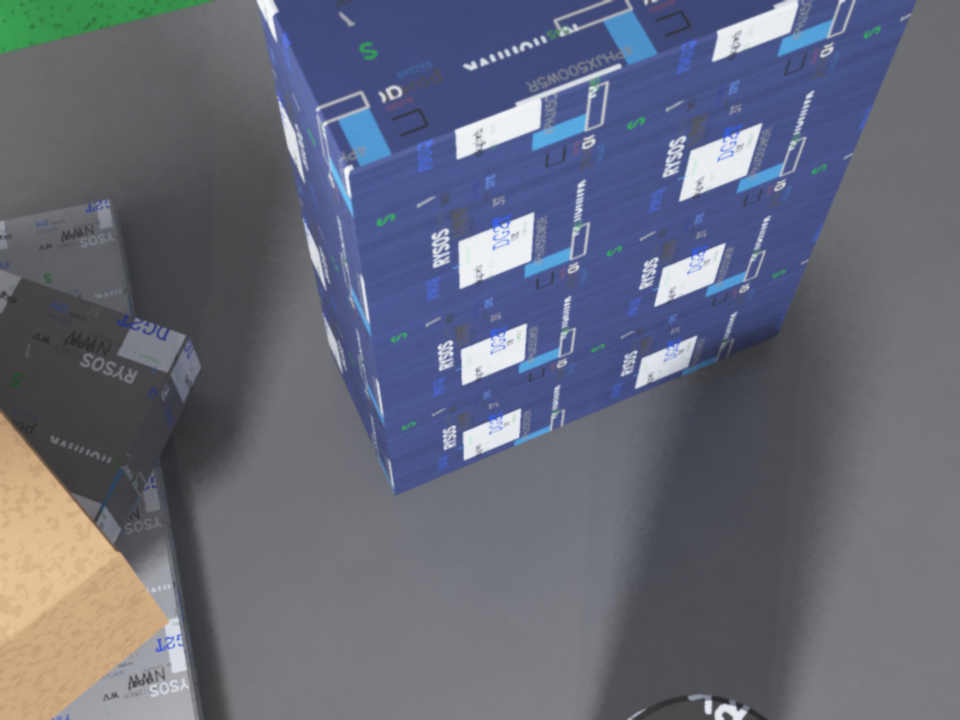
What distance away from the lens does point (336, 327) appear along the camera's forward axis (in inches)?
20.98

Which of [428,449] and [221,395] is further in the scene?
[221,395]

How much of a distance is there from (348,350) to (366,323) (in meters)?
0.08

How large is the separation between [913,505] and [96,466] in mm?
292

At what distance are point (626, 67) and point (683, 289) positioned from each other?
15.0cm

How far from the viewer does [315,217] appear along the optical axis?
1.515 feet

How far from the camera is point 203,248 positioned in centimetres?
61.2

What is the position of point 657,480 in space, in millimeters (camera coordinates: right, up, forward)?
(65, -44, 572)

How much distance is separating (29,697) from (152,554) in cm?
8.9

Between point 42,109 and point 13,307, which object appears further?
point 42,109

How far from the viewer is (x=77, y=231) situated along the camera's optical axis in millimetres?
598

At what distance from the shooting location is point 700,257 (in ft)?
1.62

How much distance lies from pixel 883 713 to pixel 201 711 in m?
0.24

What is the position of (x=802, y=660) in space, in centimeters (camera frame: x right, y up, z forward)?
(11.3, -10.5, 54.5)

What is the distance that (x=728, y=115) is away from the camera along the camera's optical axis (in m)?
0.42

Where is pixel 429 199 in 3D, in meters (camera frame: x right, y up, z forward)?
(-0.013, 0.040, 0.388)

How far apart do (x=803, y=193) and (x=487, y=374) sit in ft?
0.38

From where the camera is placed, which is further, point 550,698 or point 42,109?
point 42,109

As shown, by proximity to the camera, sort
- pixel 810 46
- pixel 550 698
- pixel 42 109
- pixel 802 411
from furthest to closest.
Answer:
pixel 42 109, pixel 802 411, pixel 550 698, pixel 810 46

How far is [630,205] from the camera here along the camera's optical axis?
440 millimetres

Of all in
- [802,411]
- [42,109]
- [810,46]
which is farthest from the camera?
[42,109]

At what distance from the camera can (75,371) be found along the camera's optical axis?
0.54m

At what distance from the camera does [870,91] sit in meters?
0.44
